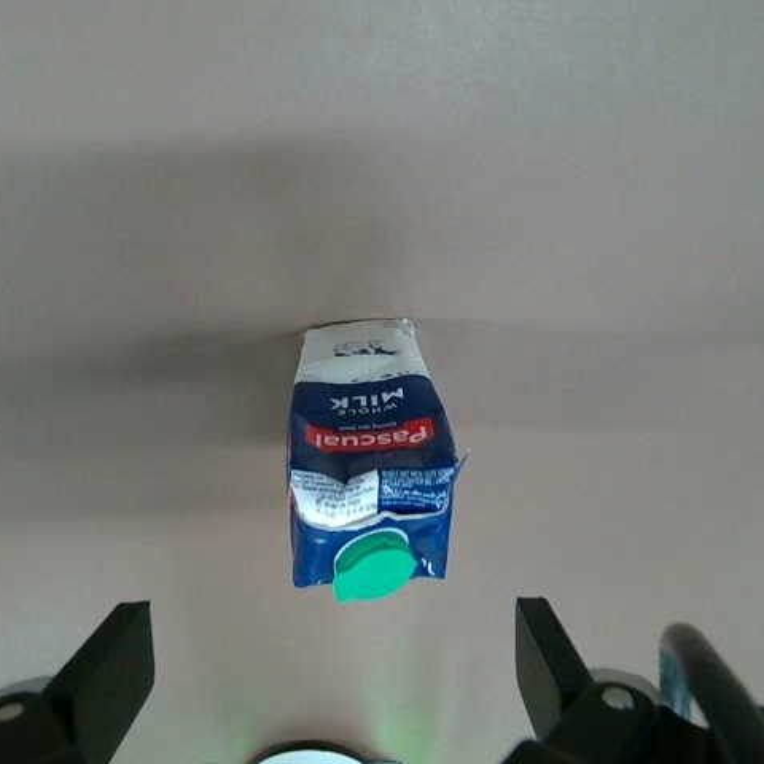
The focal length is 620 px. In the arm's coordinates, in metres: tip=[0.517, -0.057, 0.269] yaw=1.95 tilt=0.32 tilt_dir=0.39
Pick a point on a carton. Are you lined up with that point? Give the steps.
Carton: at (371, 462)
Where the gripper would land: (352, 302)
Error right in the image ≈ 0.011 m
Error up in the image ≈ -0.009 m
Image right, in the arm's axes = (cos(yaw), sin(yaw)) = (cos(1.95), sin(1.95)) = (-0.370, 0.929)
Image up, in the arm's axes = (-sin(yaw), cos(yaw)) = (-0.929, -0.370)
Move = error right * image right + error up * image up = 0.011 * (-0.370, 0.929) + (-0.009) * (-0.929, -0.370) = (0.004, 0.014) m
Goal = tip + move = (0.517, -0.057) + (0.004, 0.014) = (0.521, -0.043) m
Distance to move = sqrt(0.004^2 + 0.014^2) = 0.015 m
Lined up (within 0.02 m)? 0.015 < 0.02, so yes
